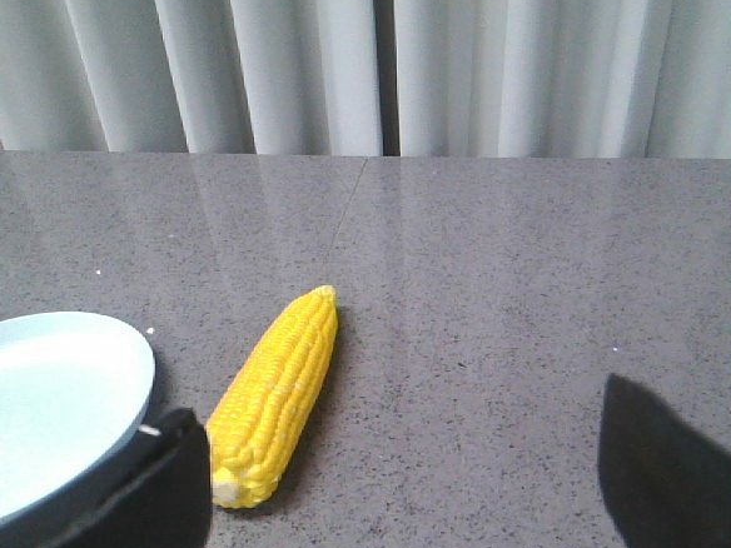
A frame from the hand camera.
The depth of the corn is 316 millimeters.
